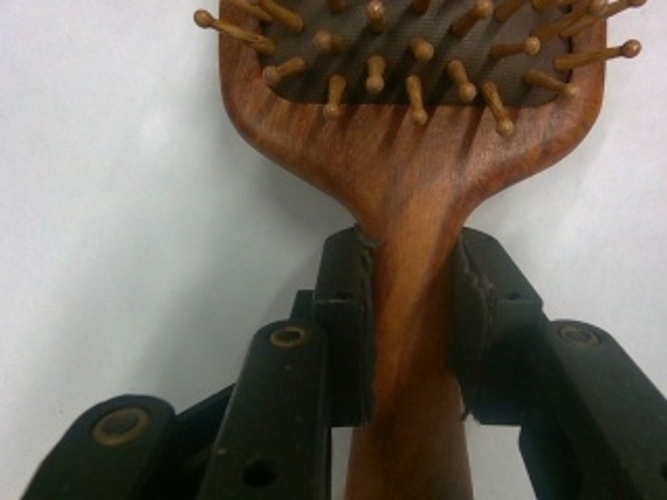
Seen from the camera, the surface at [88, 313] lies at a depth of 13 cm.
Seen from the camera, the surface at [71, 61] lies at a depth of 13 cm.
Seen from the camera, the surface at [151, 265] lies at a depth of 13 cm.
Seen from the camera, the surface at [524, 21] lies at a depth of 8 cm.
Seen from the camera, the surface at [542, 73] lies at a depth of 8 cm.
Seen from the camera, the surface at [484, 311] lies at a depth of 7 cm.
